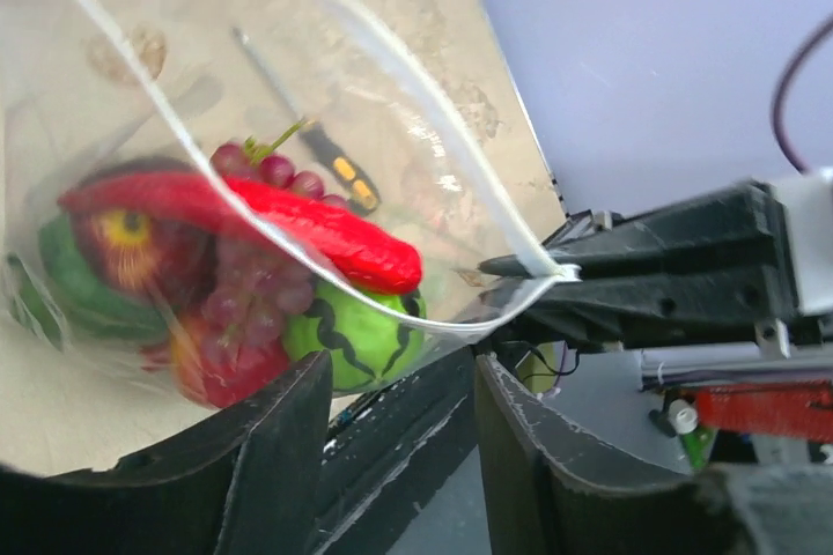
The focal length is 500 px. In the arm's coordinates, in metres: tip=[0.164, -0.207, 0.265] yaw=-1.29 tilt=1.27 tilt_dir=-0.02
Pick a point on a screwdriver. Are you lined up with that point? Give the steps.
Screwdriver: pixel (330, 155)
Going straight down, the gripper lands at: (144, 401)
Gap right in the picture ≈ 0.123 m
Gap up in the picture ≈ 0.235 m
Picture right, in the arm's axes = (cos(yaw), sin(yaw)) = (cos(-1.29), sin(-1.29)) = (0.277, -0.961)
Picture up, in the arm's axes = (-sin(yaw), cos(yaw)) = (0.961, 0.277)
Move = gap right * picture right + gap up * picture up = 0.123 * (0.277, -0.961) + 0.235 * (0.961, 0.277) = (0.260, -0.053) m
Target = tip + move = (0.164, -0.207) + (0.260, -0.053) = (0.424, -0.260) m
Distance to move = sqrt(0.260^2 + (-0.053)^2) = 0.265 m
Lined up (within 0.02 m)? 0.265 >= 0.02, so no
